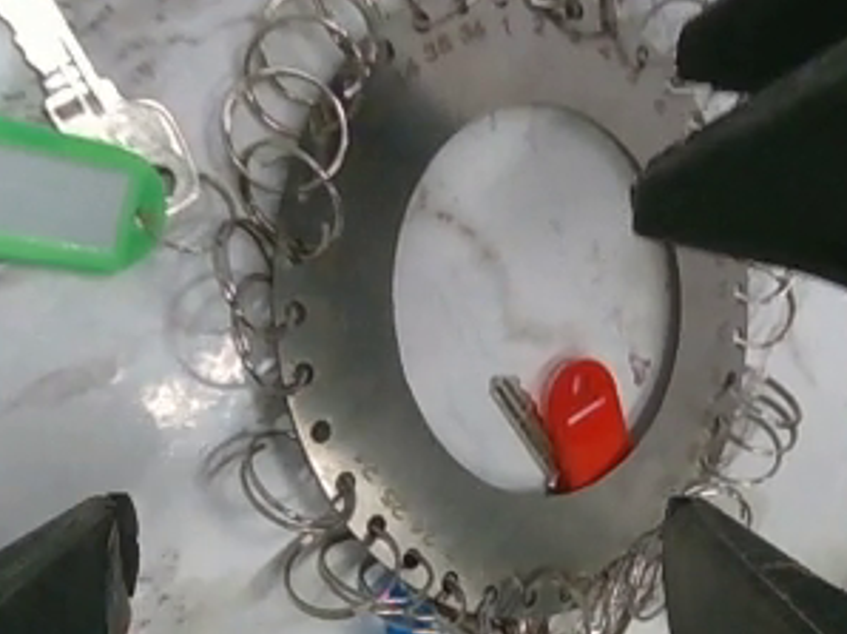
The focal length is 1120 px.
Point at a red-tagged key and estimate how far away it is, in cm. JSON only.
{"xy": [584, 416], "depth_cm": 25.6}
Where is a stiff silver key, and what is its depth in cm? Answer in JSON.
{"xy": [83, 103], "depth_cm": 18.6}
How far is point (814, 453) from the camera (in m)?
0.320
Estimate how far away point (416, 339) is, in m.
0.233
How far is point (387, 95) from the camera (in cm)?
22.1
